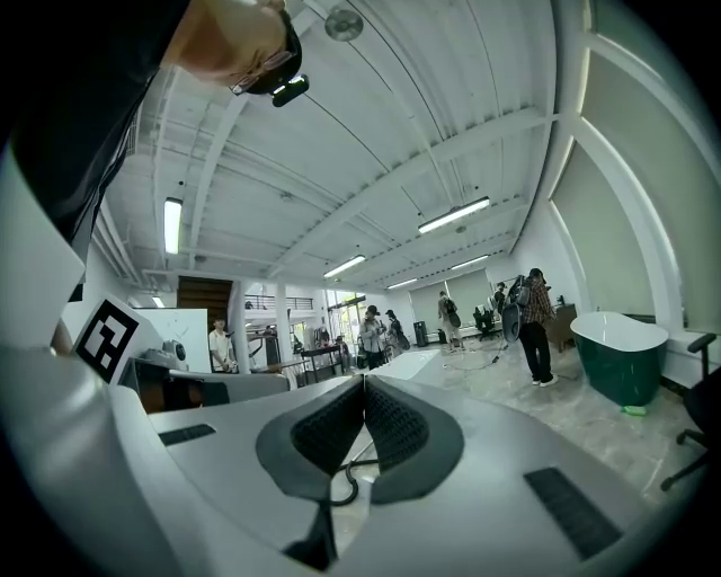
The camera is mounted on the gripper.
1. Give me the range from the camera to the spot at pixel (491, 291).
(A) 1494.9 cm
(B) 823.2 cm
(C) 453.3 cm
C
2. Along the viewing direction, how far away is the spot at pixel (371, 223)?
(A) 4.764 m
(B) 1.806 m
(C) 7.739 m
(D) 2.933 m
D
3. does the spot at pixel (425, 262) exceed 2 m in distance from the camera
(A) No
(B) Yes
B
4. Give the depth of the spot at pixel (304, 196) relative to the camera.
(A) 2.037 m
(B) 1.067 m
A
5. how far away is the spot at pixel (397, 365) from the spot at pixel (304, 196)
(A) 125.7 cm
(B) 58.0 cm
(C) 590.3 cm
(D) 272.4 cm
D
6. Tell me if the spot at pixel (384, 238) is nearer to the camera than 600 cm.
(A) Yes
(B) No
A
